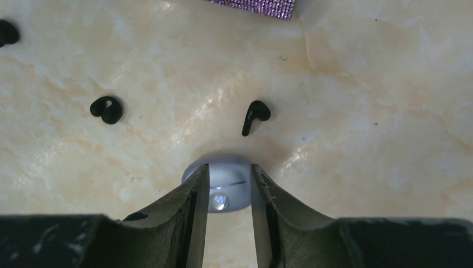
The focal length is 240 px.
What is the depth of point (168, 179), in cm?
22.4
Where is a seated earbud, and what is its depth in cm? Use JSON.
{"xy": [109, 110], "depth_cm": 20.5}
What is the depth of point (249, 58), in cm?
18.7
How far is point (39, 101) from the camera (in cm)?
22.4
